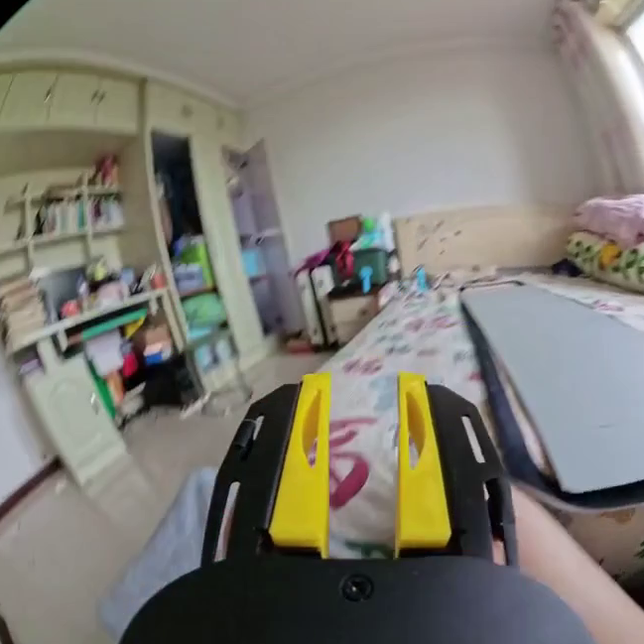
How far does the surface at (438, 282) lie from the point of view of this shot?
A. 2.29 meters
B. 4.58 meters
A
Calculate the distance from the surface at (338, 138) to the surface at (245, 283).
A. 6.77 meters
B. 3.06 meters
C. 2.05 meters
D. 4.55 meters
C
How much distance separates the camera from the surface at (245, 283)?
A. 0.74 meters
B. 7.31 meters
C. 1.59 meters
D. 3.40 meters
D
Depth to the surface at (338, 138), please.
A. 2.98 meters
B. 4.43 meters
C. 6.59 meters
A
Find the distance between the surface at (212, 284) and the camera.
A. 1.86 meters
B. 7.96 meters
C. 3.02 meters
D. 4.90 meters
C
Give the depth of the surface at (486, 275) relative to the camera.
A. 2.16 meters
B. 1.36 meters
A
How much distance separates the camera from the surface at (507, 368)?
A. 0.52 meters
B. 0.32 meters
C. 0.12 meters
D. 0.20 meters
A
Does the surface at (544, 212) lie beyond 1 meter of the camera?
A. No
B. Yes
B
